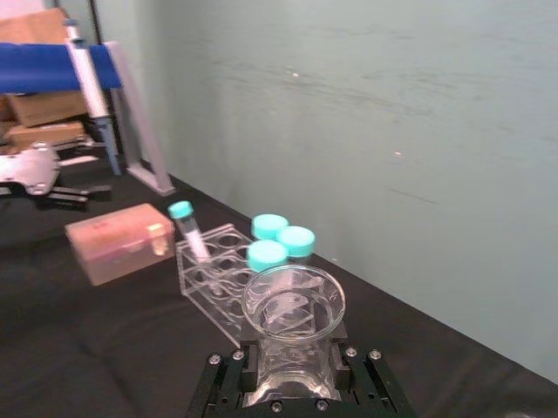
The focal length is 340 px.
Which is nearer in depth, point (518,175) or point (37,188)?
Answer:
Point (37,188)
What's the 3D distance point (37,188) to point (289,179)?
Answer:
74.4 centimeters
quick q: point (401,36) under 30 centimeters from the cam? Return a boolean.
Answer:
False
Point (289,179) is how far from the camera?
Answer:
103.9 centimeters
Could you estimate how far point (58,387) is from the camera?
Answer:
30.8 centimeters
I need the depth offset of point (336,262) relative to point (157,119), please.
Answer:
-53.8 centimeters
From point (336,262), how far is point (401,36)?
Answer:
60.4 centimeters
